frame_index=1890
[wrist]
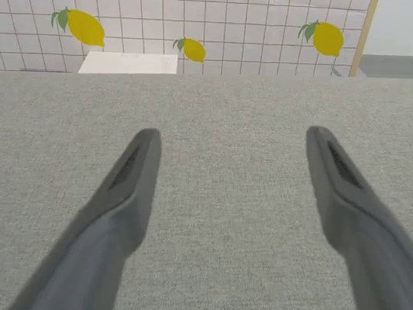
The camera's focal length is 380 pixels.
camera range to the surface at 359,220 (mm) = 76
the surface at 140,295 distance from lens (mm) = 213
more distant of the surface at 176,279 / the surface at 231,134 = surface at 231,134
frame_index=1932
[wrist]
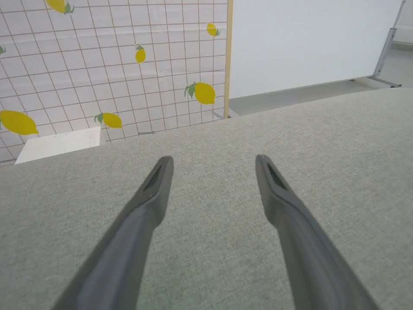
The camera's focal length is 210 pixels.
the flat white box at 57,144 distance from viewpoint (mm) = 619
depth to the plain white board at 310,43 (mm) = 1007
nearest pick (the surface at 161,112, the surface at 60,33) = surface at 60,33
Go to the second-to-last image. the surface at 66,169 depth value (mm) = 282
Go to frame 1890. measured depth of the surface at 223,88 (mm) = 389
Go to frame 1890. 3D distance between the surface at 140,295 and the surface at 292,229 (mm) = 101
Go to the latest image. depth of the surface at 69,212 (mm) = 158
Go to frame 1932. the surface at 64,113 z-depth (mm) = 630
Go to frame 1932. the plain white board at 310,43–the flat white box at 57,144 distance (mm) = 1167
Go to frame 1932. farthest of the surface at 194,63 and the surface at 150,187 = surface at 194,63
